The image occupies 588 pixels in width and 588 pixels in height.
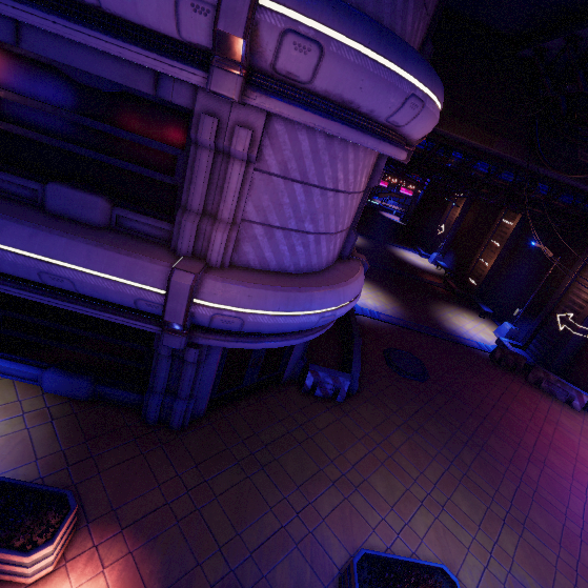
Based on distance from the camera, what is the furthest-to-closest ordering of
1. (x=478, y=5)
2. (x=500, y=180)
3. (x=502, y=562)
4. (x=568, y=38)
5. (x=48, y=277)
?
(x=500, y=180), (x=478, y=5), (x=568, y=38), (x=502, y=562), (x=48, y=277)

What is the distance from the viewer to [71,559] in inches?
242

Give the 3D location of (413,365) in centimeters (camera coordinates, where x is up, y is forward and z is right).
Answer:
(-312, 1473, 530)

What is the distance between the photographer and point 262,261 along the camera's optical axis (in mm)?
7208

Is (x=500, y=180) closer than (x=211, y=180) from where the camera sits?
No

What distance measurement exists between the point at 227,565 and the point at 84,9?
957 centimetres

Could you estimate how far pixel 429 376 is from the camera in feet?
47.5

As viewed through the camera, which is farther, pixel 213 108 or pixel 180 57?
pixel 213 108

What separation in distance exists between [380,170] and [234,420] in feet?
25.7

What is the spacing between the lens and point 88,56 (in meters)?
5.62

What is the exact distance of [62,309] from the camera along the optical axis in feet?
26.4

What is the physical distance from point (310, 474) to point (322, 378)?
10.2 ft

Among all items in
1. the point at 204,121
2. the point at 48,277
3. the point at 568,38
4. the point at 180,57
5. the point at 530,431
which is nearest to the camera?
the point at 180,57

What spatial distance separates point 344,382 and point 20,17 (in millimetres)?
10973

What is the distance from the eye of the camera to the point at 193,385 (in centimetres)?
848

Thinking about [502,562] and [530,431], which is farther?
[530,431]

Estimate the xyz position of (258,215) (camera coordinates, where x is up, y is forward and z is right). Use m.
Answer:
(1.58, 6.65, -0.70)

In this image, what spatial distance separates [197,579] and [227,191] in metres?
7.05

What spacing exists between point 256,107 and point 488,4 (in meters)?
9.74

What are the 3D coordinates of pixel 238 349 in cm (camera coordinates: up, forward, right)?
(-146, 906, -146)

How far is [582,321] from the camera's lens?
16.4 meters

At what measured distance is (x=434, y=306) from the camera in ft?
72.8

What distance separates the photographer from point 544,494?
10.6 metres
